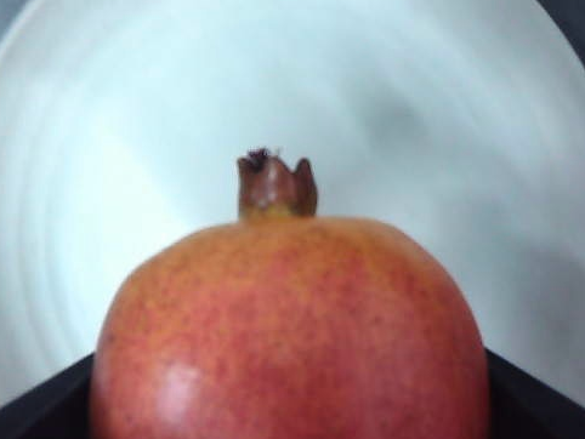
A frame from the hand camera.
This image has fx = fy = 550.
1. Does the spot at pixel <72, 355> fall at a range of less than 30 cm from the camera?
yes
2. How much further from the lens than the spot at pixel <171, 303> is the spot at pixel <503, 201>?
The spot at pixel <503, 201> is farther from the camera than the spot at pixel <171, 303> by 7.7 cm.
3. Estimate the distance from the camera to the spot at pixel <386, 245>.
The spot at pixel <386, 245> has a depth from the camera of 9.7 cm.
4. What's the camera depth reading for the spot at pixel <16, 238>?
Seen from the camera, the spot at pixel <16, 238> lies at a depth of 18.1 cm.
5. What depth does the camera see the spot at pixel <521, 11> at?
The camera is separated from the spot at pixel <521, 11> by 16.2 cm.
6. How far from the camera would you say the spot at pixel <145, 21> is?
The estimated depth of the spot at pixel <145, 21> from the camera is 18.0 cm.
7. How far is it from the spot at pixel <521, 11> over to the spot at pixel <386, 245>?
Taking depth into account, the spot at pixel <521, 11> and the spot at pixel <386, 245> are 10.5 cm apart.
